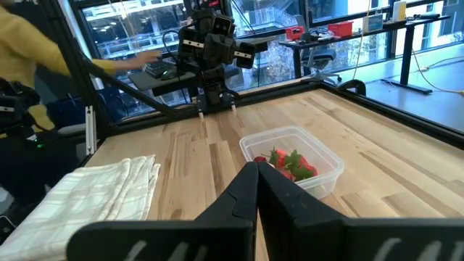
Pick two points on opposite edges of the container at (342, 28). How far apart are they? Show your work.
Physical size ≈ 23.3 cm
Edges: (328, 29), (351, 29)
Size in pixels = 351 - 328 = 23 px
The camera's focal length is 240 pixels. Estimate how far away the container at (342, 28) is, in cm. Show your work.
Distance from the camera = focal length * physical size / size in pixels = 240 * 23.3 / 23 = 243.1 cm
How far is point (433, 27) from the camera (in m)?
3.57
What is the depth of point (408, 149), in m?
0.41
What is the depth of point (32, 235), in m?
0.33
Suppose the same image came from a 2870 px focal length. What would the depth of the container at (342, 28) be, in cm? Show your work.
Distance from the camera = focal length * physical size / size in pixels = 2870 * 23.3 / 23 = 2907.4 cm
